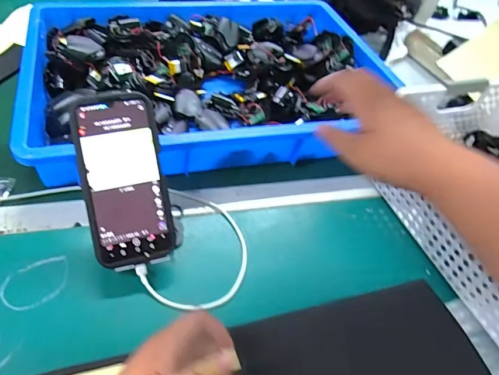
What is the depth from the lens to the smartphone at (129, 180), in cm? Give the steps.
Edges: (106, 92), (139, 265)
Physical size parallel to the image plane ≈ 18.1 cm
Size in pixels = √((139 - 106)² + (265 - 92)²) = 176 px
Focal length ≈ 370 px
Distance = focal length × physical size / size in pixels = 370 × 18.1 / 176 = 38.1 cm
